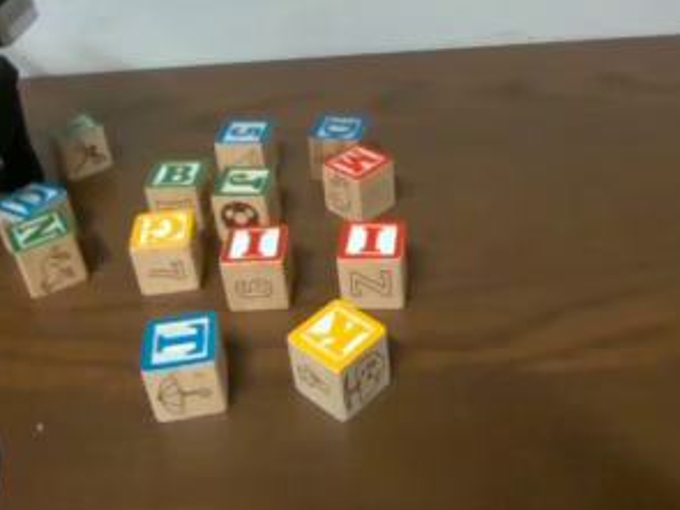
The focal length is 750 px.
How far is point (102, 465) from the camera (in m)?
0.295
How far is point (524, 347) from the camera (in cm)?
33.2
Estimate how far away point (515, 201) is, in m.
0.429
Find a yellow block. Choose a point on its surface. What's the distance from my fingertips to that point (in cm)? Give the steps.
Where the fingertips would meet: pixel (353, 444), depth ~ 9.5 cm
Yellow block: pixel (340, 333), depth ~ 30.4 cm
Ahead = object depth - fingertip depth = 30.4 - 9.5 = 20.9 cm
Right of the fingertips ~ -0.6 cm
Down from the fingertips ~ 3.2 cm
Distance = sqrt(ahead**2 + right**2 + down**2) = sqrt(20.9**2 + (-0.6)**2 + 3.2**2) = 21.2 cm
